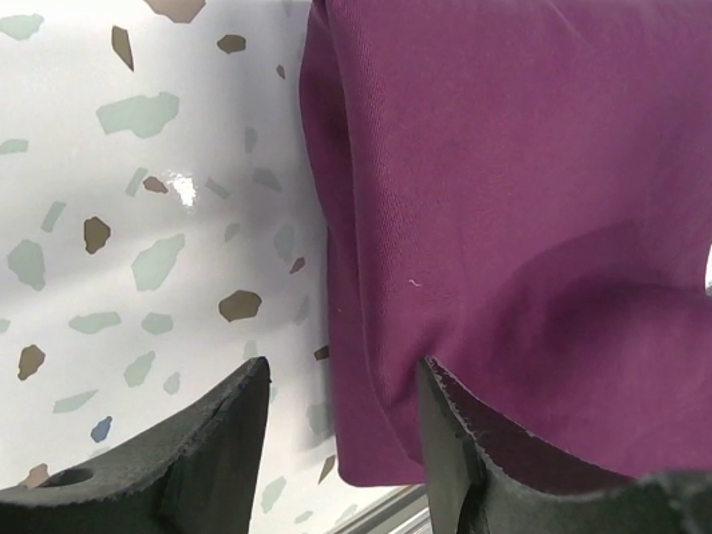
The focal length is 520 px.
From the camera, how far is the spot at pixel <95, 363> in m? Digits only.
0.191
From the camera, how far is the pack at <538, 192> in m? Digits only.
0.208
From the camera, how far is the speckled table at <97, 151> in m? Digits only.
0.168
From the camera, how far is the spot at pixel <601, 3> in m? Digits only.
0.216
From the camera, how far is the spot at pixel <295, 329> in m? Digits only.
0.242
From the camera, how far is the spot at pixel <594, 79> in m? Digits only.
0.208
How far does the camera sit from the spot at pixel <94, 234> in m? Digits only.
0.176
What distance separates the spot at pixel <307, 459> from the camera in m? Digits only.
0.278
